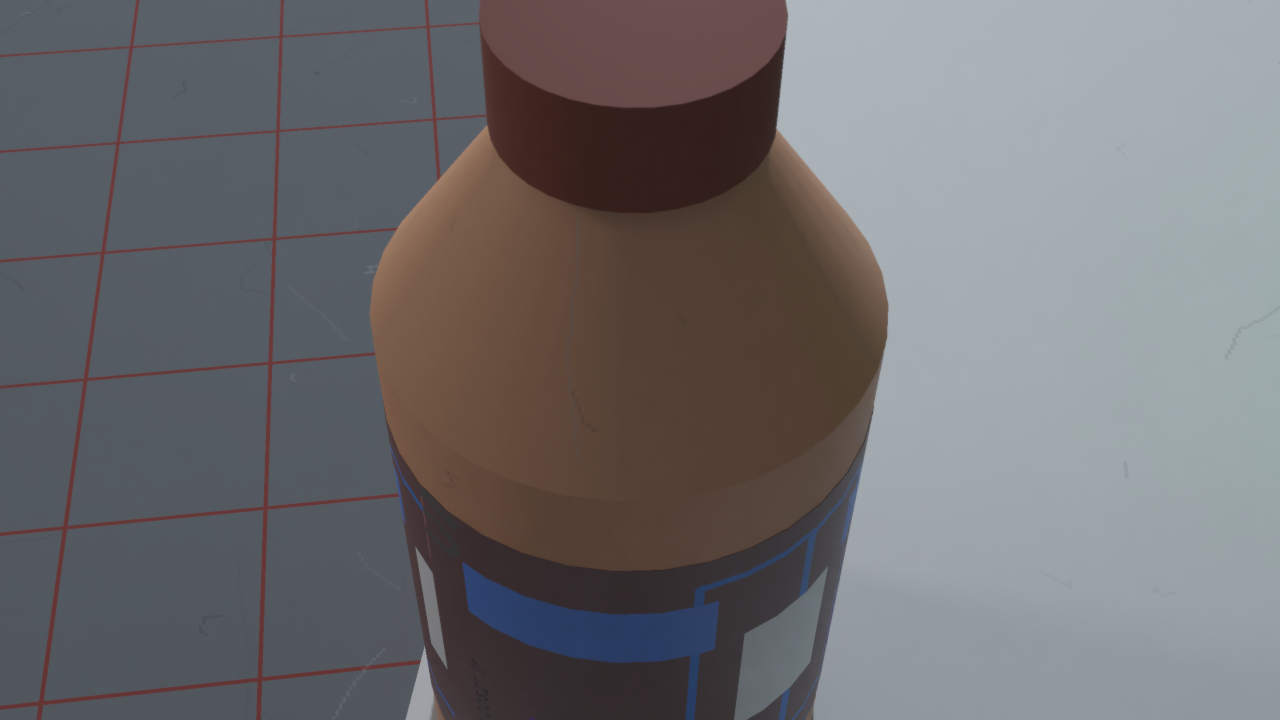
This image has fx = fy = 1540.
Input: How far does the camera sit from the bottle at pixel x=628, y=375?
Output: Roughly 15.6 cm
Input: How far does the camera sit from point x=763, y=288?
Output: Roughly 15.8 cm
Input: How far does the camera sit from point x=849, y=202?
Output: Roughly 32.2 cm
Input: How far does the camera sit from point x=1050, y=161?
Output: Roughly 33.2 cm
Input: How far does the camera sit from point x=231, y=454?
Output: Roughly 27.8 cm
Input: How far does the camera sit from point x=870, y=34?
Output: Roughly 36.1 cm
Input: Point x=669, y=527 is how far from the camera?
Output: Roughly 16.3 cm
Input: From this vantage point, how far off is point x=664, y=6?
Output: Roughly 15.0 cm
